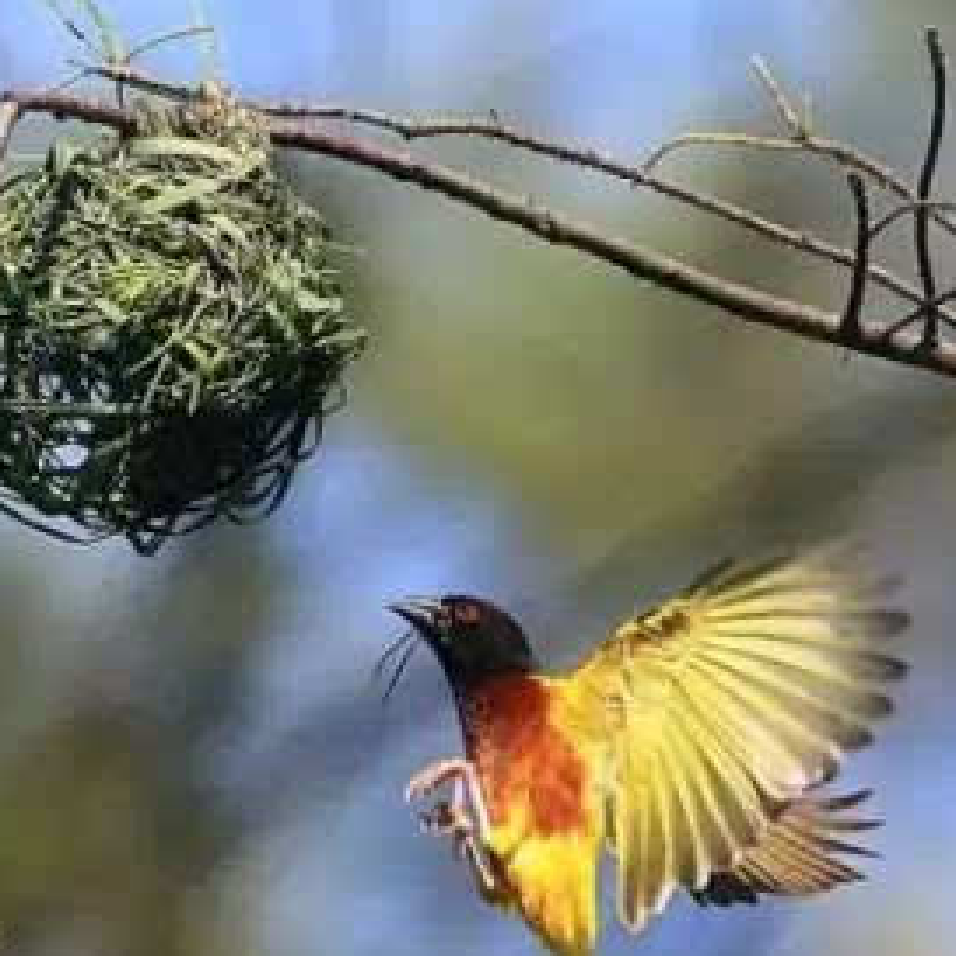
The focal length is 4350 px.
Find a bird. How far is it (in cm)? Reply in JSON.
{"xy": [663, 751], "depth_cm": 124.9}
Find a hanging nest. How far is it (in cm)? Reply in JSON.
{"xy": [134, 334], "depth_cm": 118.9}
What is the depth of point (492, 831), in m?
1.234
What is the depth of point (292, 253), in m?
1.228
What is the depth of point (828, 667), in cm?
123.3
